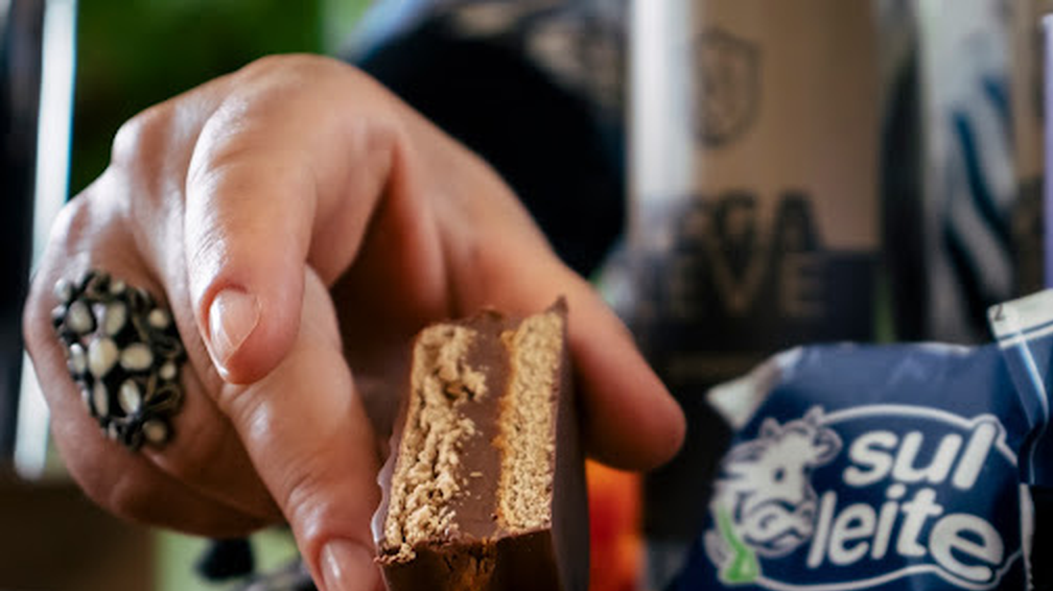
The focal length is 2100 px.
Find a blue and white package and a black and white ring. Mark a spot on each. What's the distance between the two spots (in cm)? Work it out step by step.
Blue and white package: at (911, 546), depth ≈ 31.6 cm
Black and white ring: at (122, 356), depth ≈ 32.7 cm
Difference across the image ≈ 12.5 cm
Depth difference = 32.7 - 31.6 = 1.1 cm
Distance = sqrt(difference across the image^2 + depth difference^2) = sqrt(12.5^2 + 1.1^2) = 12.5 cm
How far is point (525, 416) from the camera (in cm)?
29.5
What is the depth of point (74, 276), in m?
0.336
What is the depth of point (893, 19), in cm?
46.4
